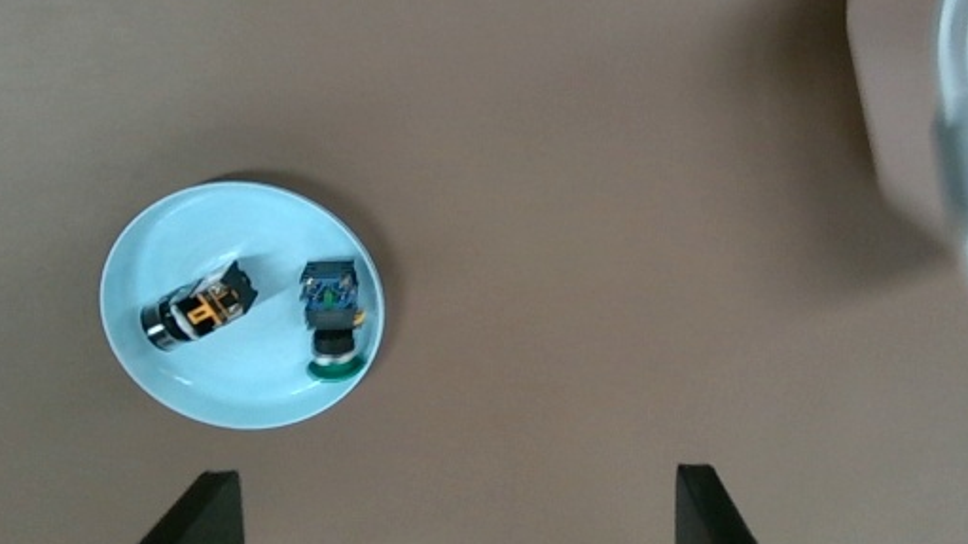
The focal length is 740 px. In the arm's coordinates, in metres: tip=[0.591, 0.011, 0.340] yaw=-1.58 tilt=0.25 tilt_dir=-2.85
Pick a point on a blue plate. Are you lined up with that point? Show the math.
Blue plate: at (241, 376)
Going straight down, the gripper lands at: (455, 133)
Offset right in the image ≈ -0.162 m
Offset up in the image ≈ -0.174 m
Image right, in the arm's axes = (cos(yaw), sin(yaw)) = (cos(-1.58), sin(-1.58)) = (-0.009, -1.000)
Image up, in the arm's axes = (-sin(yaw), cos(yaw)) = (1.000, -0.009)
Move = offset right × image right + offset up × image up = -0.162 × (-0.009, -1.000) + (-0.174) × (1.000, -0.009) = (-0.173, 0.164) m
Target = tip + move = (0.591, 0.011) + (-0.173, 0.164) = (0.418, 0.175) m
Distance to move = √((-0.173)² + 0.164²) = 0.238 m
Lined up (within 0.02 m)? 0.238 ≥ 0.02, so no
